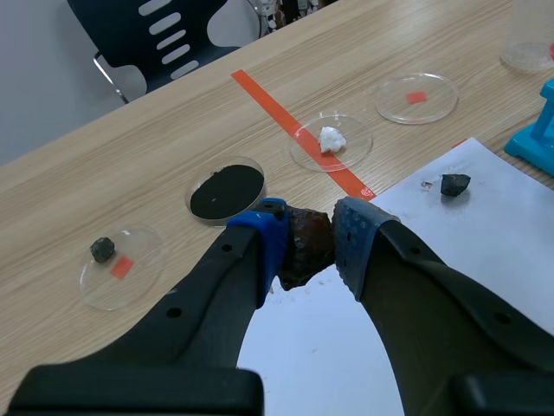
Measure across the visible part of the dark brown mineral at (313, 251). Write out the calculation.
Real span ≈ 2.0 cm
Edge pixels: (288, 248), (334, 255)
Span in the image = √((334 - 288)² + (255 - 248)²) = 47 px
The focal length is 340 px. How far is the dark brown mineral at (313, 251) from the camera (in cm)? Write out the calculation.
Distance = focal length · real span / span in the image = 340 · 2.0 / 47 = 14.5 cm
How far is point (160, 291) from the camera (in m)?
0.313
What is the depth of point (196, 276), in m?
0.090
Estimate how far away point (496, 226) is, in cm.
28.1
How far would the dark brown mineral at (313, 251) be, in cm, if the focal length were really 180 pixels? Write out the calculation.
Distance = focal length · real span / span in the image = 180 · 2.0 / 47 = 7.7 cm
